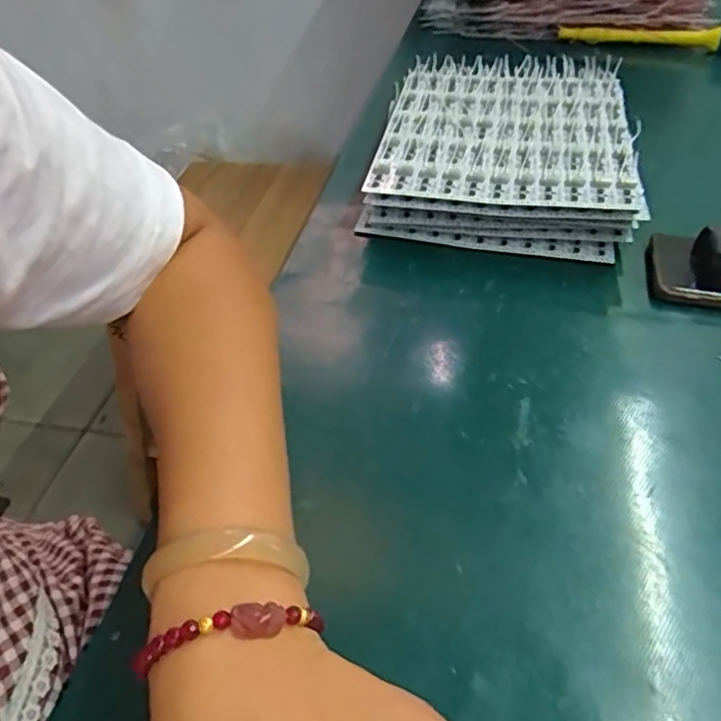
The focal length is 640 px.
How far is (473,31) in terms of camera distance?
0.82 meters

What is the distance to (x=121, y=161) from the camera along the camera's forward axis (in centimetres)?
29.7

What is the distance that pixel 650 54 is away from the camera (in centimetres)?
75.7

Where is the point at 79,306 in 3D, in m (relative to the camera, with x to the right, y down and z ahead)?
(-0.129, -0.025, 0.293)

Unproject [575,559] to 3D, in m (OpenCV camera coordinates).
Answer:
(0.102, 0.094, 0.304)

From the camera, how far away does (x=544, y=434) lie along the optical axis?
360mm

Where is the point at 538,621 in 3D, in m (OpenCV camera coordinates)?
(0.078, 0.115, 0.281)

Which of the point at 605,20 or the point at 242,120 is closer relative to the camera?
the point at 605,20

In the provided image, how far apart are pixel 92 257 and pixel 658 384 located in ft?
1.06

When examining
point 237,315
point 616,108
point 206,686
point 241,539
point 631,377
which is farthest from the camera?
point 616,108

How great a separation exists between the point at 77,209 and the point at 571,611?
0.28 meters

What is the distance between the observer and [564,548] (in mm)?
307

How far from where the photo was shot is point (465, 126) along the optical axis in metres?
0.54

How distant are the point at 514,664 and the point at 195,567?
14.2cm

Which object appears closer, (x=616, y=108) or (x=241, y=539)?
(x=241, y=539)

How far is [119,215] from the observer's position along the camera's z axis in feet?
0.95

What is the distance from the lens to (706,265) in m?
0.44

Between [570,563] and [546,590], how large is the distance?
2.0 centimetres

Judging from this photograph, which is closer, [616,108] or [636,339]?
[636,339]

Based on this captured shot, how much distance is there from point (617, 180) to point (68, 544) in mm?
461

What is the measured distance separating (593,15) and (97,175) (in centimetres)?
69.8

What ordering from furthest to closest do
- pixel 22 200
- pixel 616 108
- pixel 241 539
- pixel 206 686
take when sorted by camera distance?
pixel 616 108, pixel 22 200, pixel 241 539, pixel 206 686

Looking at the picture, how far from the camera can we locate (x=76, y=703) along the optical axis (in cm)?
25.5
